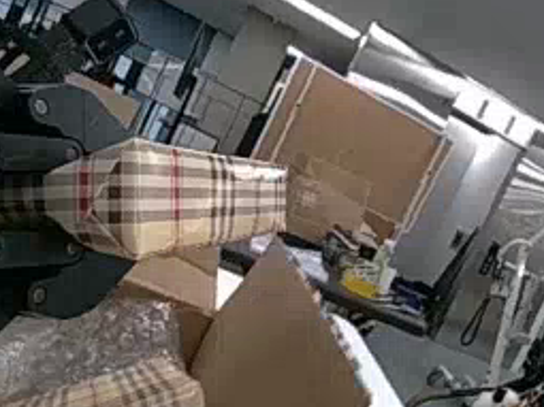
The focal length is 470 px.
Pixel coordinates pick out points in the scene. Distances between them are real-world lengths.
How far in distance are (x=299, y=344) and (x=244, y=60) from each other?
6.395 m

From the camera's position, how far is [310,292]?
0.239 meters

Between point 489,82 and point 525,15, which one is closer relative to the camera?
point 525,15

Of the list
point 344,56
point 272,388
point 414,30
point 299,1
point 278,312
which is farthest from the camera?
point 344,56

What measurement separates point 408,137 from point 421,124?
15.6cm

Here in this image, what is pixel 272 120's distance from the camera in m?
3.527

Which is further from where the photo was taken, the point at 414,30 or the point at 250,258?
the point at 414,30

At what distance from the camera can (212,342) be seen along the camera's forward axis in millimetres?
340

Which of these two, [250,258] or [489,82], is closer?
[250,258]

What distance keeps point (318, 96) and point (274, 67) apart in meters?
2.959

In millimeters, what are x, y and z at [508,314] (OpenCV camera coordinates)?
(1710, 807, 3158)

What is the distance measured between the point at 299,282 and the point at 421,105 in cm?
466.5

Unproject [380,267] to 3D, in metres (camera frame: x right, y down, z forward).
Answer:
(0.381, 0.224, 1.586)

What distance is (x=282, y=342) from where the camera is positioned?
0.235m

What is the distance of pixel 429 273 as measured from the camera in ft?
16.423

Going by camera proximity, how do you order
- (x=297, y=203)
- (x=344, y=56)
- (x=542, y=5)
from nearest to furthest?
(x=297, y=203), (x=542, y=5), (x=344, y=56)

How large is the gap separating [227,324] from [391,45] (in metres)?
4.678

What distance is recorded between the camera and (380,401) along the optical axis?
0.582 metres

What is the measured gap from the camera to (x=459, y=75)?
4.565 metres

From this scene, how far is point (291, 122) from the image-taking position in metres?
3.551

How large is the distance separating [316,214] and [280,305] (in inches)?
63.83

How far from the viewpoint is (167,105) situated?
732.7 centimetres

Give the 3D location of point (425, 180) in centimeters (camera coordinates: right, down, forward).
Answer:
(129.5, -19.8, 377.5)
